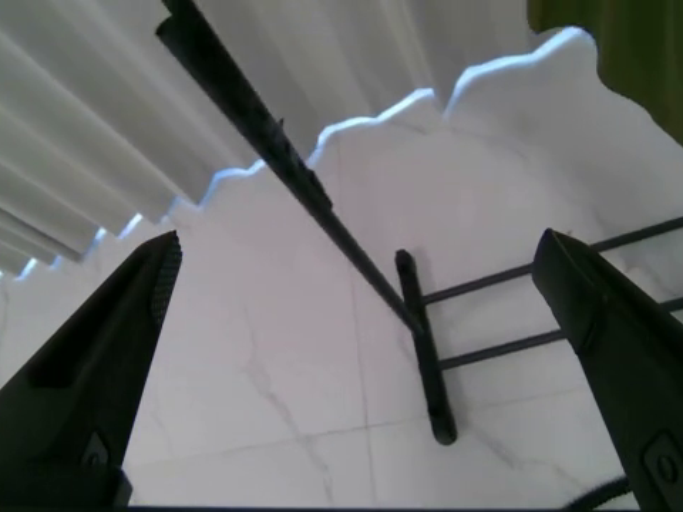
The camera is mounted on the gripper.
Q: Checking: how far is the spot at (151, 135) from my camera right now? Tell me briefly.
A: Roughly 1.256 m from the viewpoint.
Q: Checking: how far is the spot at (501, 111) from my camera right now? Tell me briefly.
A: Roughly 1.127 m from the viewpoint.
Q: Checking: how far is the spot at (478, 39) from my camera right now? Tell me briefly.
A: Roughly 1.131 m from the viewpoint.
